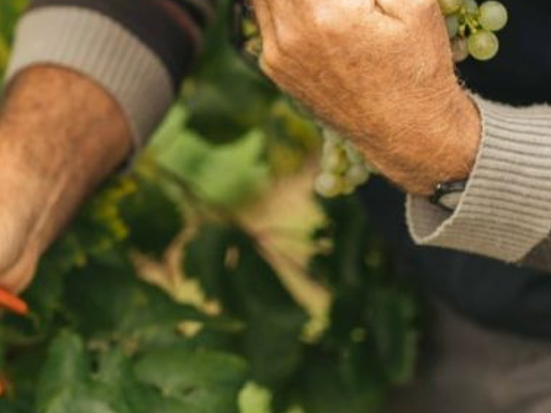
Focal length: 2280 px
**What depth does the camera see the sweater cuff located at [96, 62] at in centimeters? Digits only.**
134

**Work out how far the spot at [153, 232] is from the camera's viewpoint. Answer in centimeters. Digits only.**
147

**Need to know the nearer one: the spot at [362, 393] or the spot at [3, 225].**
spot at [3, 225]

